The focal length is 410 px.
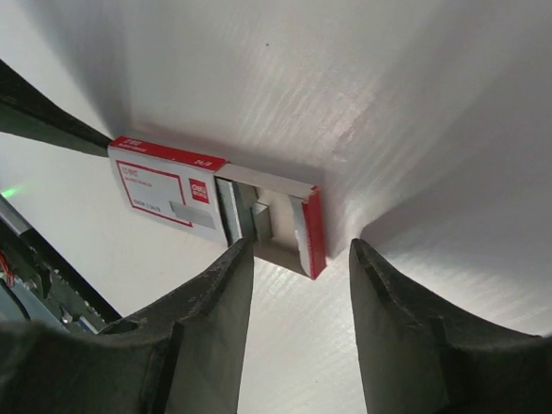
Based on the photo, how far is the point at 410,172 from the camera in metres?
0.119

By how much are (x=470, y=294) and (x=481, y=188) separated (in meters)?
0.040

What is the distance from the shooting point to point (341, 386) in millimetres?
206

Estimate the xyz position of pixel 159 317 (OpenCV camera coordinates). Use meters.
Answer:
(-0.023, 0.021, 0.081)

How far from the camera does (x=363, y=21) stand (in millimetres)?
105

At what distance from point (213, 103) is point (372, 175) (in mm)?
68

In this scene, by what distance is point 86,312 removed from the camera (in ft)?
1.352

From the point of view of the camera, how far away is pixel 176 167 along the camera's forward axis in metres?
0.169

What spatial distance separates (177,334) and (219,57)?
10.3 cm

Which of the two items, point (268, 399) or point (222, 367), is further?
point (268, 399)

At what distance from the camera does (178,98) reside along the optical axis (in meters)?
0.166

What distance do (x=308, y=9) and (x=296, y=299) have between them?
4.94 inches

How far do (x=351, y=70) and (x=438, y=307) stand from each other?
6.9 centimetres

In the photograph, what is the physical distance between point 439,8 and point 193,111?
10.2 centimetres

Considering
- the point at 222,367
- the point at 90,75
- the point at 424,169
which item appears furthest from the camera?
the point at 90,75

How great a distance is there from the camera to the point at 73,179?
0.268 m

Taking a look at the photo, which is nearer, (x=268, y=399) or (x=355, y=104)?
(x=355, y=104)

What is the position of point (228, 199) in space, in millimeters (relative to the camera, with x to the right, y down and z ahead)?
(-19, -3, 163)

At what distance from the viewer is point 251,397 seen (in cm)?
28.3

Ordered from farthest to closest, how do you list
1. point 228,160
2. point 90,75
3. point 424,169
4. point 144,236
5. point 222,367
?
1. point 144,236
2. point 90,75
3. point 228,160
4. point 424,169
5. point 222,367

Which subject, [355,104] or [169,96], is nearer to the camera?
[355,104]

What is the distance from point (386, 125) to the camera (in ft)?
0.380

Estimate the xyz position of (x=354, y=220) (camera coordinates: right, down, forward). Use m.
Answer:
(0.028, 0.005, 0.143)
